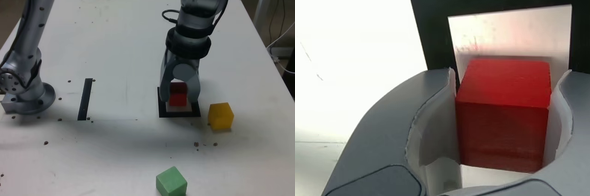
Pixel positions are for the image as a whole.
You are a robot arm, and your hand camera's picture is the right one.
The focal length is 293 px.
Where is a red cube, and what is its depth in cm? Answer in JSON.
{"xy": [503, 114], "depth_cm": 11.6}
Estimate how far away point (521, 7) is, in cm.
14.3
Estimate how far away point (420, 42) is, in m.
0.165
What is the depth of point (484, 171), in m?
0.210
